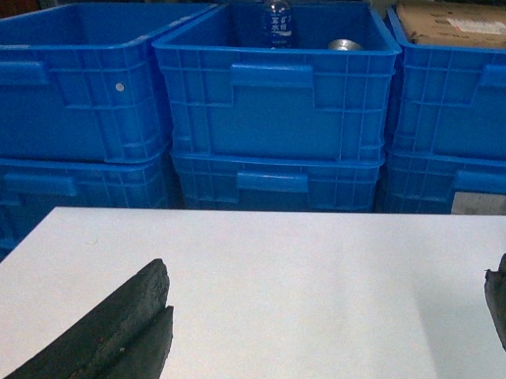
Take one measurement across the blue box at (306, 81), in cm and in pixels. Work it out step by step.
Actual size ≈ 29.5 cm
Edges: (166, 80), (389, 82)
Size in the image = √((389 − 166)² + (82 − 80)²) = 223 px
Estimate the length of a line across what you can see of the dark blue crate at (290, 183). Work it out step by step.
Actual size ≈ 29.6 cm
Edges: (181, 181), (374, 186)
Size in the image = √((374 − 181)² + (186 − 181)²) = 193 px
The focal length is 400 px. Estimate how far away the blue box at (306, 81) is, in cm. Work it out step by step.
Distance = focal length × actual size ÷ size in the image = 400 × 29.5 ÷ 223 = 52.9 cm
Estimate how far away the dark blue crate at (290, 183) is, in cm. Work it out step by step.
Distance = focal length × actual size ÷ size in the image = 400 × 29.6 ÷ 193 = 61.3 cm
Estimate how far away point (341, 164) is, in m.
0.573
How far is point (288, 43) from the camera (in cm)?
82.0
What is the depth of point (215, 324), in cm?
39.8
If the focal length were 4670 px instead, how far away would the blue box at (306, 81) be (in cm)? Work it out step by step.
Distance = focal length × actual size ÷ size in the image = 4670 × 29.5 ÷ 223 = 617.8 cm
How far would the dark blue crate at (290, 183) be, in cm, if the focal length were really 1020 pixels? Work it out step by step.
Distance = focal length × actual size ÷ size in the image = 1020 × 29.6 ÷ 193 = 156.4 cm
